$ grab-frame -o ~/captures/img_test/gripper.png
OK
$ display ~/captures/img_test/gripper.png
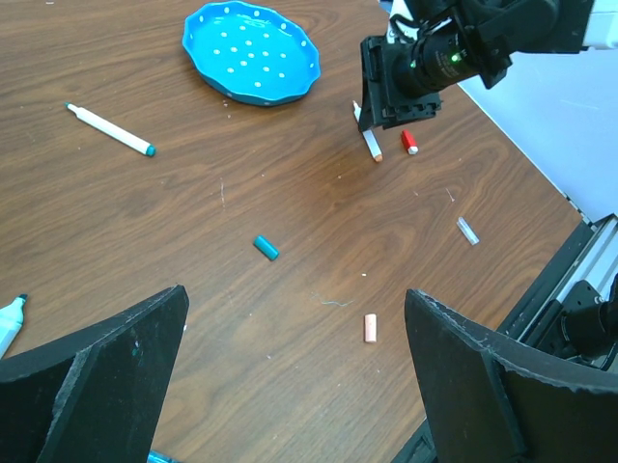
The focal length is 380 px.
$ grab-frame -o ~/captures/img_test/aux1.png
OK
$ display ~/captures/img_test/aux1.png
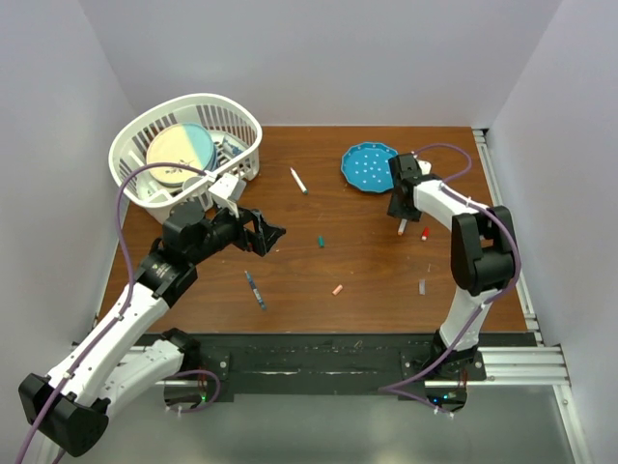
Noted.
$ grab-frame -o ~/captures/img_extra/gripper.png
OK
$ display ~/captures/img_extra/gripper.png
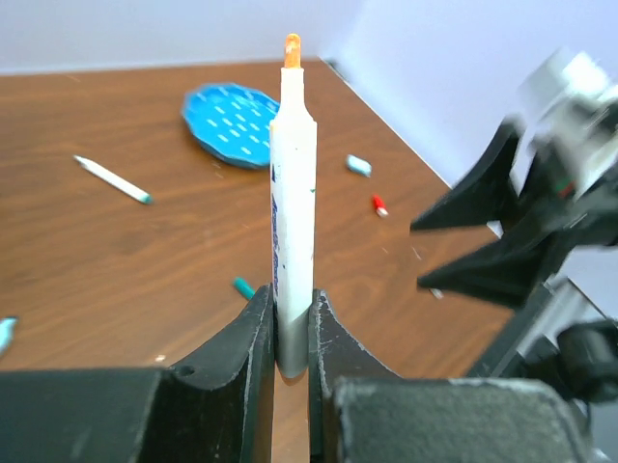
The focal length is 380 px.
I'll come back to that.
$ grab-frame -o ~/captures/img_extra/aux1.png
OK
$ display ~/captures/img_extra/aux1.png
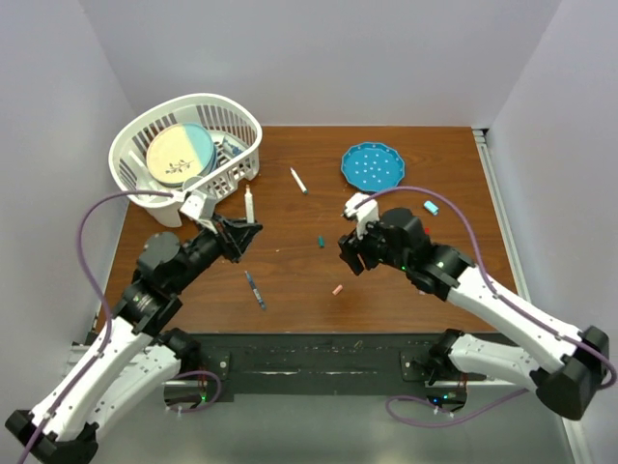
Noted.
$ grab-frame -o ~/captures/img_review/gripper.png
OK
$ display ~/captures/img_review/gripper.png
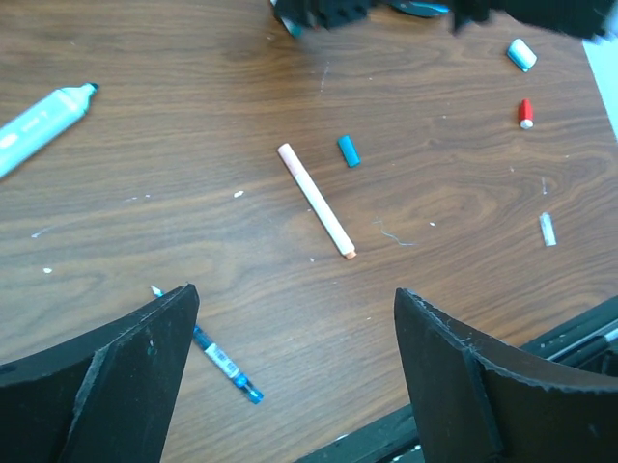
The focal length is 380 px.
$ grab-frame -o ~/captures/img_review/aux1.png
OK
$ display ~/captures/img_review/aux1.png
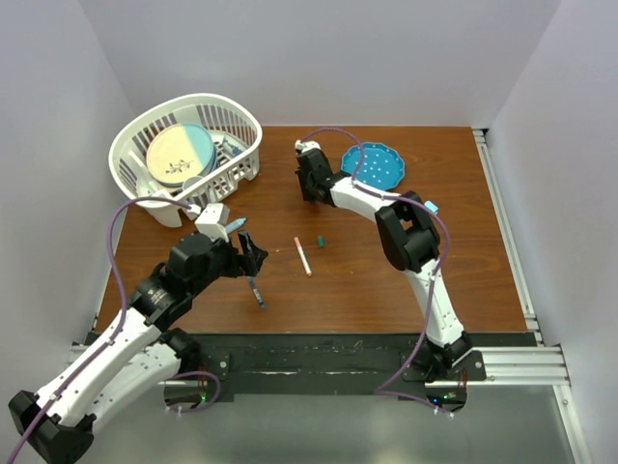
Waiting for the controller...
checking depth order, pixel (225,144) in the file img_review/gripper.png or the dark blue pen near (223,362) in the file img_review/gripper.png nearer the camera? The dark blue pen near (223,362) in the file img_review/gripper.png
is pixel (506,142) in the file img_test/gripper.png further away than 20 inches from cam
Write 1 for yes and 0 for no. 1
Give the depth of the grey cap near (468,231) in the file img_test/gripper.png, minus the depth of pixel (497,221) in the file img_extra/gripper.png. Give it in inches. 8.2 inches
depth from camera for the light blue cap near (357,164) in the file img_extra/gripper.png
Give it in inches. Roughly 26.9 inches
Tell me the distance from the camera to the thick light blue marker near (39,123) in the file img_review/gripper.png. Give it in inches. Roughly 10.3 inches
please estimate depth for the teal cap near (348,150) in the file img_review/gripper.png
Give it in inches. Roughly 14.7 inches
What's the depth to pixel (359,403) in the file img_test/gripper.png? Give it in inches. Roughly 15.2 inches
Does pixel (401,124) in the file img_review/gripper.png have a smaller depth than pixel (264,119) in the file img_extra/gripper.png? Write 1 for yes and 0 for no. 1
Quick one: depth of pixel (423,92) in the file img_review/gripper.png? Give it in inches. Roughly 17.5 inches
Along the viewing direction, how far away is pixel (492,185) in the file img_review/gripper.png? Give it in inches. Roughly 18.2 inches
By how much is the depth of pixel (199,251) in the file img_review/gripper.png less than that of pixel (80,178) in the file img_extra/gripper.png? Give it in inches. 6.4 inches
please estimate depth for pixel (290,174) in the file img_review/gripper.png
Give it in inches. Roughly 13.8 inches
